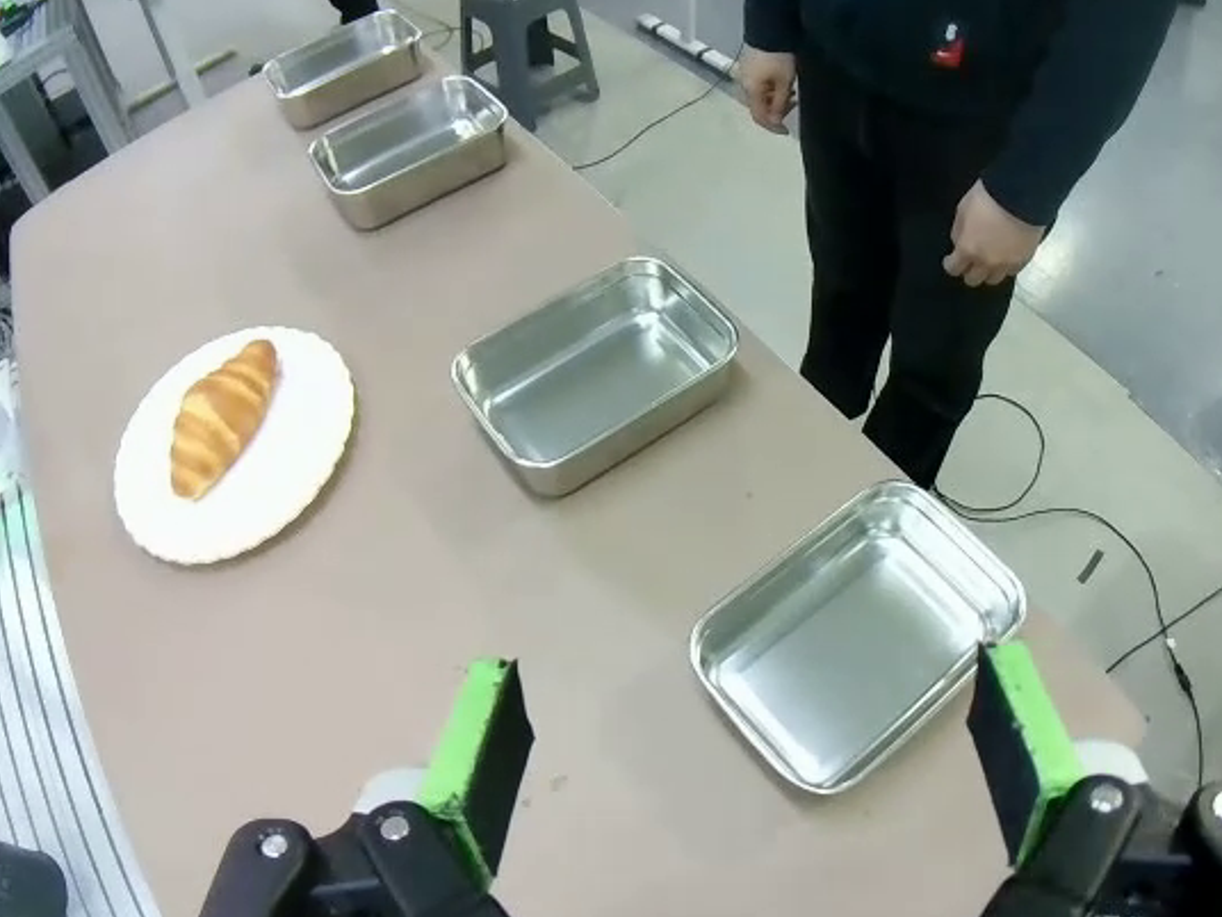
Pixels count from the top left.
range the container at (625, 356) to the bread at (220, 414)	0.32 metres
the container at (625, 356) depth value	0.63 metres
lens-to-bread distance	0.55 metres
the container at (625, 356) physical width	0.19 metres
